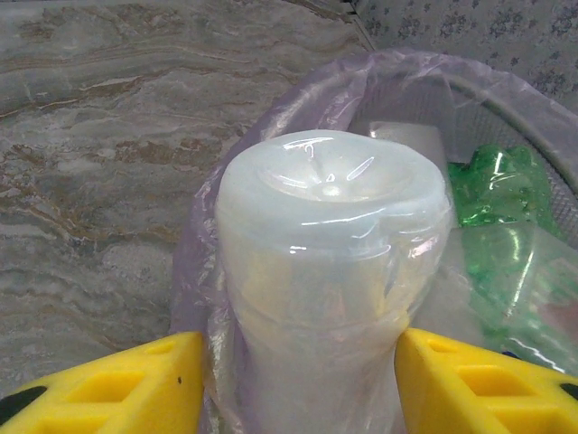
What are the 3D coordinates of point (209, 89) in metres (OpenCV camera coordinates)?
(-0.110, -0.167, 0.462)

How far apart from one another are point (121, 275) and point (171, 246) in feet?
0.182

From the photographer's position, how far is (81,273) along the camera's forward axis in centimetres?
33.0

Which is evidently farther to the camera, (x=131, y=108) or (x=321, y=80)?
(x=131, y=108)

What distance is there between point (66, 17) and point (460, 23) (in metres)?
0.592

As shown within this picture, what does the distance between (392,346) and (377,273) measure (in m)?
0.025

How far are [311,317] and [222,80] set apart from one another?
1.507 ft

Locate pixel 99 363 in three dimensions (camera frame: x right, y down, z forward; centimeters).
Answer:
(-4.0, 3.0, 7.3)

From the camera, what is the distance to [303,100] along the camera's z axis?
139 millimetres

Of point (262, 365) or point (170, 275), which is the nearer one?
point (262, 365)

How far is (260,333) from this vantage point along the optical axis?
85mm

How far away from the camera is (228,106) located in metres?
0.466

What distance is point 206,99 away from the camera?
1.493 feet

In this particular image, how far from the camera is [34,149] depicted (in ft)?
1.137

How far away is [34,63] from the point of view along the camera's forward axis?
1.229 feet

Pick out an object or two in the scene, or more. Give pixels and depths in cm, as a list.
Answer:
- white bottle [329, 272]: 7.5 cm

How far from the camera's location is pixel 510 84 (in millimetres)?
204

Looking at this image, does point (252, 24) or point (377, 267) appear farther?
point (252, 24)
